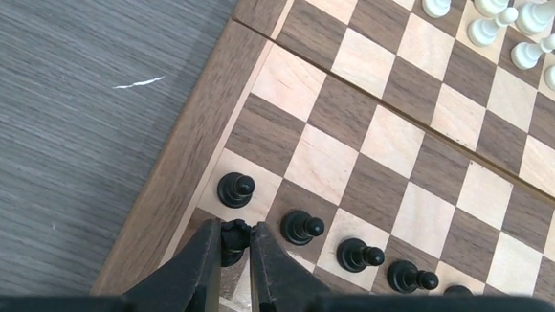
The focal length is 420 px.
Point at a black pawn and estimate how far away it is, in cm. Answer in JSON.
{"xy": [358, 255], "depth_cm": 18.4}
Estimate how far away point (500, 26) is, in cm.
22.0
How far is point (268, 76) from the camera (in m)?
0.196
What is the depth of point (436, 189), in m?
0.212
